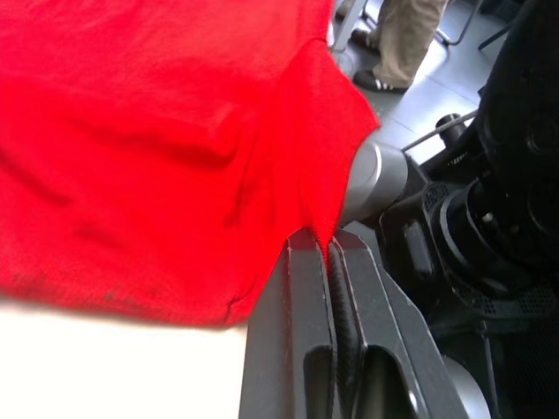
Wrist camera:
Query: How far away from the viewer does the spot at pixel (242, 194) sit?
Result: 160 mm
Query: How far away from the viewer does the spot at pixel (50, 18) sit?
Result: 233 mm
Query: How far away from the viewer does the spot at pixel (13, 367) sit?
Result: 122 mm
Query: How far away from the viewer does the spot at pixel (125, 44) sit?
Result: 220 mm
